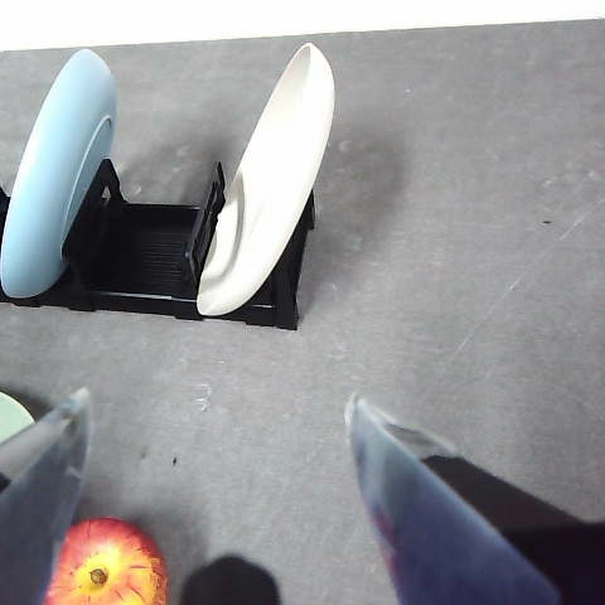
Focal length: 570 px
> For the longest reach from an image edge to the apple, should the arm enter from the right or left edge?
right
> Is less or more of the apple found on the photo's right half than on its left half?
less
